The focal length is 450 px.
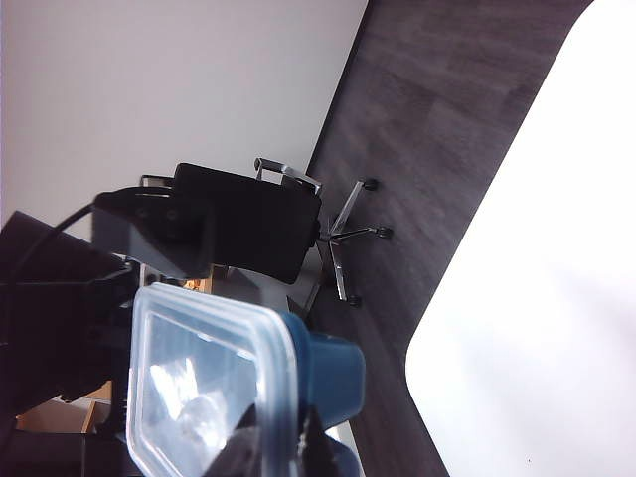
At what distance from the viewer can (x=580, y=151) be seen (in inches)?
15.42

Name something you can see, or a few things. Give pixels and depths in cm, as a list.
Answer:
- black office chair [259, 228]: 209.1 cm
- tray [330, 373]: 12.4 cm

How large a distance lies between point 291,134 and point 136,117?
1081 mm

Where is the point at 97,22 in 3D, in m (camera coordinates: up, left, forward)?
(1.287, 1.353, 2.718)

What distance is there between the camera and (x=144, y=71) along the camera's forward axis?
2.92 meters

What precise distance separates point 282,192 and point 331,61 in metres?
1.58

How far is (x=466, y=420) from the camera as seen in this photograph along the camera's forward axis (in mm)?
443

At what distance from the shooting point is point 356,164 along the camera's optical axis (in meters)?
2.87

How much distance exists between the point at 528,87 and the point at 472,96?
1.044ft

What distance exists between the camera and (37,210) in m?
3.10

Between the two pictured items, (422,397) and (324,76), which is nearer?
(422,397)

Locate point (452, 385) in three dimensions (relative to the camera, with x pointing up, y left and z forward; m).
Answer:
(-0.155, -0.135, 0.474)

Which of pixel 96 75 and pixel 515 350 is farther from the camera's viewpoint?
pixel 96 75

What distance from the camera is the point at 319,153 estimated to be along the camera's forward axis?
3616 millimetres

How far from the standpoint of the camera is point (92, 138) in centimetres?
299.9

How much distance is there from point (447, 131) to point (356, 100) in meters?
1.36

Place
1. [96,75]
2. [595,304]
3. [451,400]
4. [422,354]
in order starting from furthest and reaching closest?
1. [96,75]
2. [422,354]
3. [451,400]
4. [595,304]

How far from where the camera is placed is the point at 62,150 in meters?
2.98
